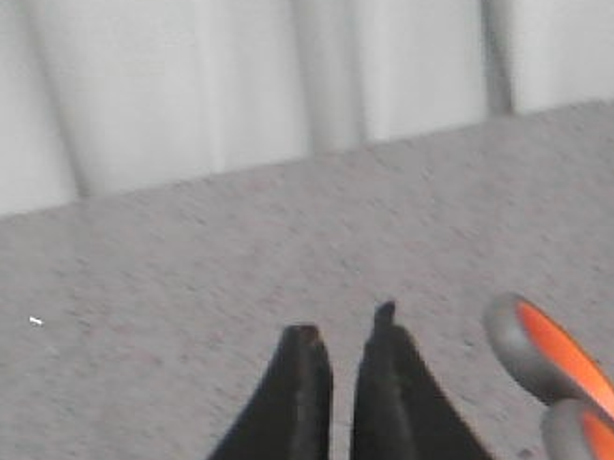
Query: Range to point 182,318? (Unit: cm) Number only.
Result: 51.2
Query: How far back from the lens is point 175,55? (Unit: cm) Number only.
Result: 56.7
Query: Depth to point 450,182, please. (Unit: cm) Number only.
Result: 59.8
